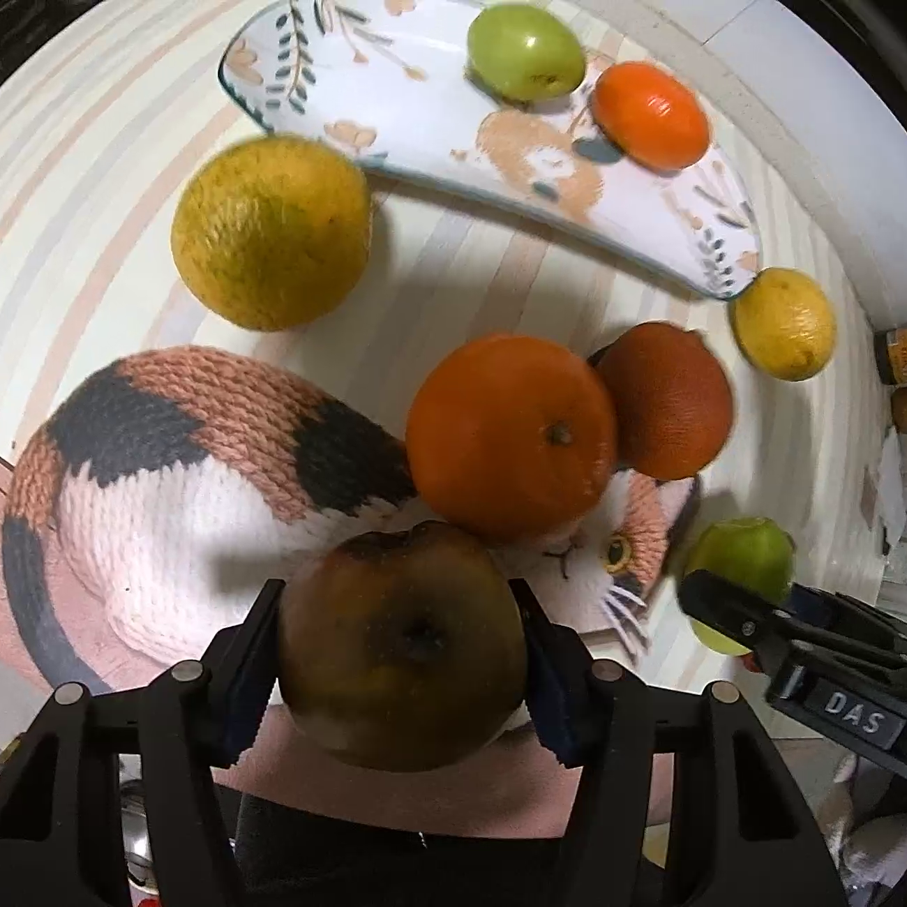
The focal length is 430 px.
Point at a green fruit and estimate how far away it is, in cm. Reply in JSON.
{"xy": [748, 552], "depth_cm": 12.4}
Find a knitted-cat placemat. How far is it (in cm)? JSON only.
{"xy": [187, 476], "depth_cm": 13.0}
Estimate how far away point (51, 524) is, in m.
0.121
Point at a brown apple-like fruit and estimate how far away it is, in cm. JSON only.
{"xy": [400, 634], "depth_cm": 7.3}
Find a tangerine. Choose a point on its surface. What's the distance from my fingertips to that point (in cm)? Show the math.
Where the fingertips would meet: at (393, 585), depth ≈ 13.1 cm
Tangerine: at (513, 420), depth ≈ 10.0 cm
Forward = object depth - fingertip depth = 10.0 - 13.1 = -3.1 cm
Right of the fingertips ≈ 2.9 cm
Down from the fingertips ≈ -4.8 cm
Distance = √(forward² + right² + down²) = √((-3.1)² + 2.9² + (-4.8)²) = 6.4 cm
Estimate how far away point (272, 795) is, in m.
0.136
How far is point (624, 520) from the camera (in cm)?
15.9
